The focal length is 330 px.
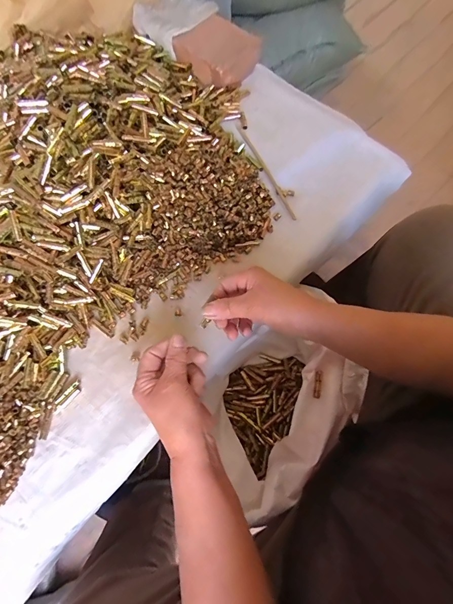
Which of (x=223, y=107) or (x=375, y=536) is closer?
(x=375, y=536)

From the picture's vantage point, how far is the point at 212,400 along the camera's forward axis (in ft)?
1.731

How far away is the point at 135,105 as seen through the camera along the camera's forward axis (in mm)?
495

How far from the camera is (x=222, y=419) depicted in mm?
514

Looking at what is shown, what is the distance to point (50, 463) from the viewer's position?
420 mm

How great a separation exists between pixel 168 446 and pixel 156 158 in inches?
15.30

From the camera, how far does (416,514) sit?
252 mm

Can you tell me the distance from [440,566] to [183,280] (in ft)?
1.343

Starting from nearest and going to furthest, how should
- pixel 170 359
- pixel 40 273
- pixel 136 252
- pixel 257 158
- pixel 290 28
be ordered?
pixel 170 359, pixel 40 273, pixel 136 252, pixel 257 158, pixel 290 28

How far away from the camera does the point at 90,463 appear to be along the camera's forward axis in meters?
0.416

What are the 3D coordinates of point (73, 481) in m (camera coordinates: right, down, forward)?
(-0.190, 0.222, 0.411)

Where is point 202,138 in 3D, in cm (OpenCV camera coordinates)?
(-3.8, -26.6, 54.0)

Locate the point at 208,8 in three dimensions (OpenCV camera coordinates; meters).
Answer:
(-0.034, -0.534, 0.605)

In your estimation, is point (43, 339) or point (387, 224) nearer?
point (43, 339)

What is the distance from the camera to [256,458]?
21.69 inches

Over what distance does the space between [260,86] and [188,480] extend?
0.655 meters

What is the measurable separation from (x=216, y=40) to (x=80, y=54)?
0.248 meters

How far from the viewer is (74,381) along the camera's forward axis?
0.454m

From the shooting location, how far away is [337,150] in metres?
0.550

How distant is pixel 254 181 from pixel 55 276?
33.6cm

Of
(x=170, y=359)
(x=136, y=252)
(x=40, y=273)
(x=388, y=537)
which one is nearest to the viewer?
(x=388, y=537)

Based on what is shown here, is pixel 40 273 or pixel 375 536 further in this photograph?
pixel 40 273

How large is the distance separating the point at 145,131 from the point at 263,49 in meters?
0.744
